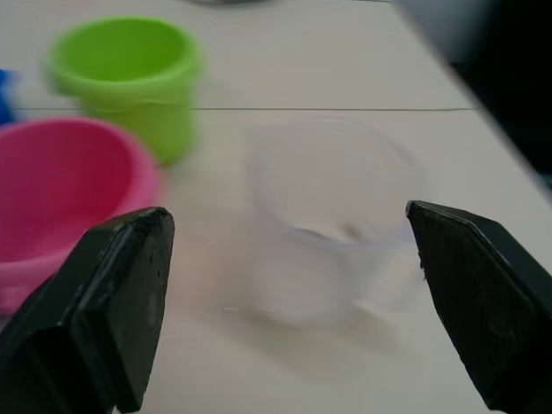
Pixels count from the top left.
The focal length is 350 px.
Point (x=510, y=165) is at a depth of 13.5 inches.
In camera coordinates, point (x=67, y=80) has a depth of 9.0 inches.
The camera depth at point (x=136, y=203) is 6.9 inches.
Of point (x=504, y=231) and point (x=69, y=123), the one sitting further away is point (x=69, y=123).
Looking through the camera, point (x=159, y=329) is about 3.2 inches away.
The estimated distance from point (x=136, y=203) to point (x=67, y=80) is 4.7 inches.
Point (x=123, y=236) lies at roughly 2.7 inches from the camera.
Between point (x=69, y=123) and point (x=510, y=165), the distance is 15.2 inches.
